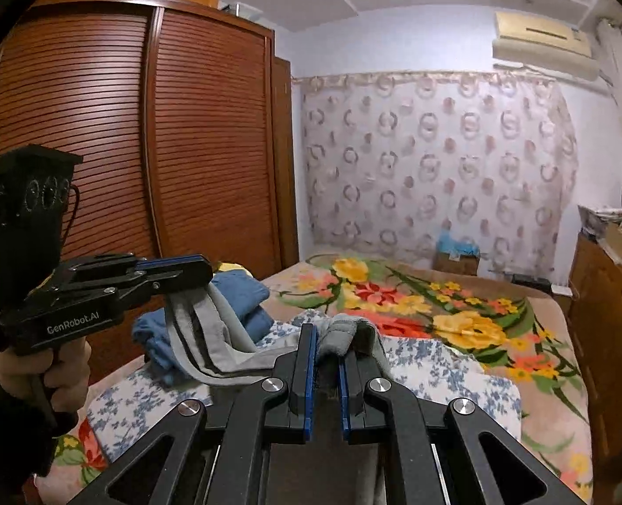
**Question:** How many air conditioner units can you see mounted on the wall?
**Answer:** Just one

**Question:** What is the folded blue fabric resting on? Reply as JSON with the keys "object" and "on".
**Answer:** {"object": "folded blue fabric", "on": "bed"}

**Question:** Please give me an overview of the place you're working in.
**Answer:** You are in a bedroom with a flower-patterned bed, a tall wooden wardrobe on the left and a patterned curtain on the far wall. Your gripper is holding a grey cloth over the bed, and another gripper held by a person's hand reaches in from the left.

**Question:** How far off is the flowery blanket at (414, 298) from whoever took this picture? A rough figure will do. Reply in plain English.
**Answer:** Somewhere near 119 centimeters.

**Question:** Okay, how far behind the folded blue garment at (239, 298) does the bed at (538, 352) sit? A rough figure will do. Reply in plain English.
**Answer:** 22 centimeters.

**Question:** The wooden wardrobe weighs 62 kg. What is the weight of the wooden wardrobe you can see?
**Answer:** The wooden wardrobe weighs 62 kg.

